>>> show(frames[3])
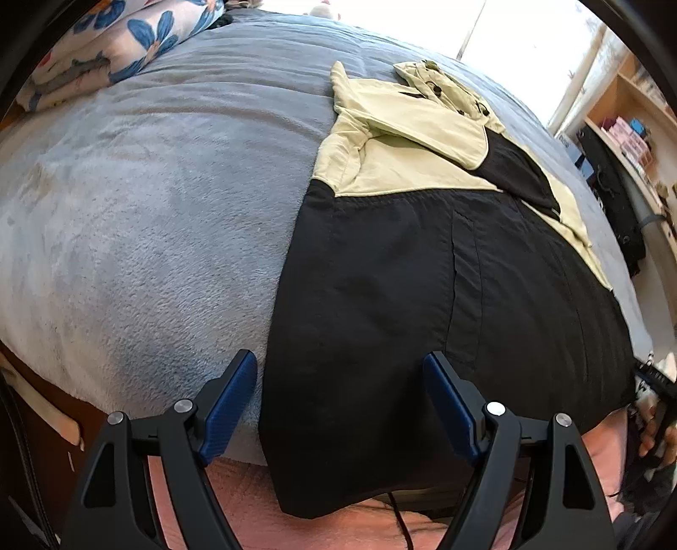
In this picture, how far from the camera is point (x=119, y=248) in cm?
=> 11.5 cm
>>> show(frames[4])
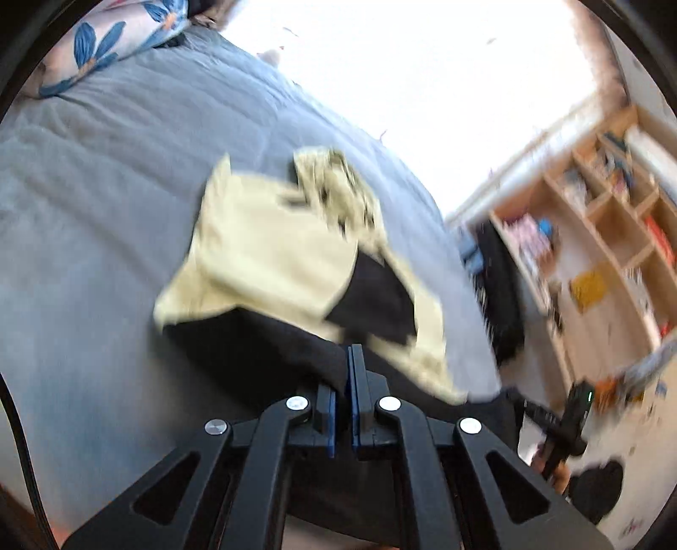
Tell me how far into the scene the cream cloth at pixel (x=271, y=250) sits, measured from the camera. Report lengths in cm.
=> 36.4 cm
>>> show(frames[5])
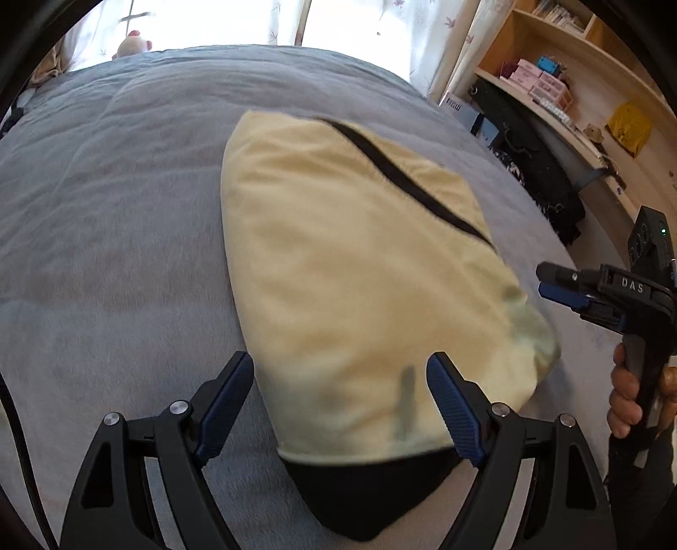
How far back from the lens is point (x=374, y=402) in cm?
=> 11.1 cm
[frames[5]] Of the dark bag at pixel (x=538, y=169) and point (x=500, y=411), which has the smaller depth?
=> Point (x=500, y=411)
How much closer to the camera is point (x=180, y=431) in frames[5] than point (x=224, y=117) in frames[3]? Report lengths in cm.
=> 16.1 cm
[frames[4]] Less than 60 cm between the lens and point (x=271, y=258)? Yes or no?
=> Yes
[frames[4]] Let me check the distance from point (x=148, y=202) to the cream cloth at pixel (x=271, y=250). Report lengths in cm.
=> 18.9 cm
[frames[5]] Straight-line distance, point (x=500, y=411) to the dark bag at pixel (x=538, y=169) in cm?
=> 108.3 cm
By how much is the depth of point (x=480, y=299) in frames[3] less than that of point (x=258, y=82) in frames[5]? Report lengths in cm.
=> 20.5 cm
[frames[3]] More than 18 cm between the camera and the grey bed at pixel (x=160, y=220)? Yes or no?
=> No
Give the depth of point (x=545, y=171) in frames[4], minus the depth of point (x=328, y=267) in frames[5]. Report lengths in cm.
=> 98.0 cm
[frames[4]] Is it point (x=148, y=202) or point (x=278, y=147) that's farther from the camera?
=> Point (x=278, y=147)
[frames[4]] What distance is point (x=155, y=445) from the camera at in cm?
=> 14.4 cm
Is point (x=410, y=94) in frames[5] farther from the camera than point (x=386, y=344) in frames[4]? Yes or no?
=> Yes
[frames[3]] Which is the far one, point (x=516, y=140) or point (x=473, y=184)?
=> Point (x=516, y=140)
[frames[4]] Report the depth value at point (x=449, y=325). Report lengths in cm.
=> 69.4 cm
